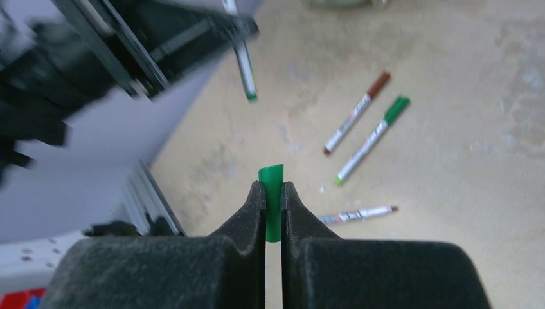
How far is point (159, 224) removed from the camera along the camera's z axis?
0.558 meters

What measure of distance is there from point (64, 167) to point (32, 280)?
1.038 ft

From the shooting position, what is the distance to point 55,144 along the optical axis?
239 mm

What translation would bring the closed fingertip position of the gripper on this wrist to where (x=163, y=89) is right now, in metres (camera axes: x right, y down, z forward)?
(-0.082, -0.066, 0.052)

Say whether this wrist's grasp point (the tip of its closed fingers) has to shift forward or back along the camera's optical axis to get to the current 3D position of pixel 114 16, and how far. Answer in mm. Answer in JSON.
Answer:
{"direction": "forward", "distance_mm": 29}

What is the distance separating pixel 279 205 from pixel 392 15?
1.408 feet

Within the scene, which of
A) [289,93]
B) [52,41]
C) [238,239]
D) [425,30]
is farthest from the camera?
[289,93]

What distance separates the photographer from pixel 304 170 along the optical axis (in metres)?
0.417

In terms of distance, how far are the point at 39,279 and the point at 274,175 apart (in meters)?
0.401

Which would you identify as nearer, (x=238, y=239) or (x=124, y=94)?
(x=238, y=239)

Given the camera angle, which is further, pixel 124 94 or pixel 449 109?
pixel 124 94

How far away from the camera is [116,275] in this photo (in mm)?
32

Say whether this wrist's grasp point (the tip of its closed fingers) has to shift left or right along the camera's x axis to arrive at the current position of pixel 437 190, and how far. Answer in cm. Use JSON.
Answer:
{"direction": "right", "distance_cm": 18.1}

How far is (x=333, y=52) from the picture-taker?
0.461 meters

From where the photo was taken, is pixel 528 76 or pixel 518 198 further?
pixel 528 76

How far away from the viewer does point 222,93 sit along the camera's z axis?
0.602 meters

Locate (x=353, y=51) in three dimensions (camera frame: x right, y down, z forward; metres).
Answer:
(0.120, -0.170, 0.439)

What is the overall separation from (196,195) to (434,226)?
40.6 cm

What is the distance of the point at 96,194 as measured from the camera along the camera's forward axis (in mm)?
668

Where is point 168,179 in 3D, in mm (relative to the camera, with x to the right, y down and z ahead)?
(-242, 46, 611)

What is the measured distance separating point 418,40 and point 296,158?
238 mm

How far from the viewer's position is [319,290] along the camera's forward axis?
31mm

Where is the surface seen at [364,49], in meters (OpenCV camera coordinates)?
(0.134, -0.168, 0.429)

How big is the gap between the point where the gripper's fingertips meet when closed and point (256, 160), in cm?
33.2

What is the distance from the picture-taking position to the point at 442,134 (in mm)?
325

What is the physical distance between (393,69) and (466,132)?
134 mm

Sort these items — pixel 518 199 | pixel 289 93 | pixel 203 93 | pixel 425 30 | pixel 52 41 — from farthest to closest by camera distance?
1. pixel 203 93
2. pixel 289 93
3. pixel 425 30
4. pixel 518 199
5. pixel 52 41
